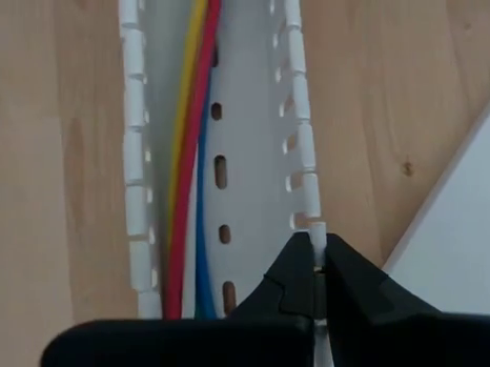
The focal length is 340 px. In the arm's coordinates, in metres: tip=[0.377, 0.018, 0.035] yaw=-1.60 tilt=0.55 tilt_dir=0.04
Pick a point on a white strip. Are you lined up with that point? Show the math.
White strip: pixel (472, 258)
Spot straight below the gripper: (309, 250)
Error right in the picture ≈ 0.068 m
Error up in the picture ≈ -0.003 m
Picture right, in the arm's axes = (cos(yaw), sin(yaw)) = (cos(-1.60), sin(-1.60)) = (-0.029, -1.000)
Picture up, in the arm's axes = (-sin(yaw), cos(yaw)) = (1.000, -0.029)
Move = error right × picture right + error up × picture up = 0.068 × (-0.029, -1.000) + (-0.003) × (1.000, -0.029) = (-0.005, -0.068) m
New position = tip + move = (0.377, 0.018) + (-0.005, -0.068) = (0.372, -0.050) m
Distance to move = √((-0.005)² + (-0.068)²) = 0.068 m
Lined up (within 0.02 m)? 0.068 ≥ 0.02, so no
